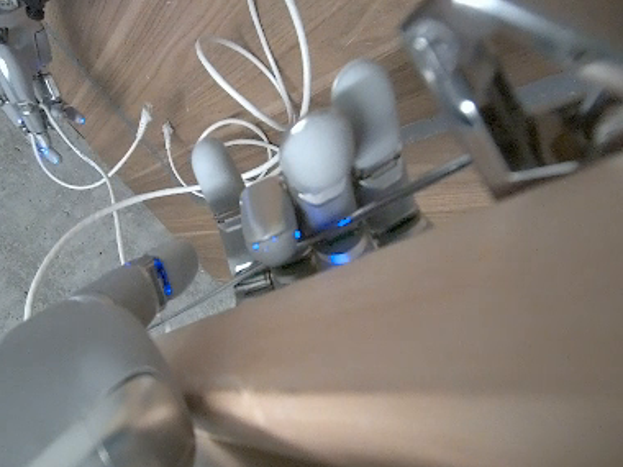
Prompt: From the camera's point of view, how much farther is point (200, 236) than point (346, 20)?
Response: approximately 47.5 cm

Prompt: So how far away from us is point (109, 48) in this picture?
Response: approximately 48.8 cm

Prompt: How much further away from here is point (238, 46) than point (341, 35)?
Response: approximately 5.2 cm

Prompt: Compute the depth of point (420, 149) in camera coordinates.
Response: approximately 38.7 cm

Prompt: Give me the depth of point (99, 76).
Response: approximately 54.5 cm

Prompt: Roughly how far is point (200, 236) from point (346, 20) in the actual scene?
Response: approximately 57.7 cm

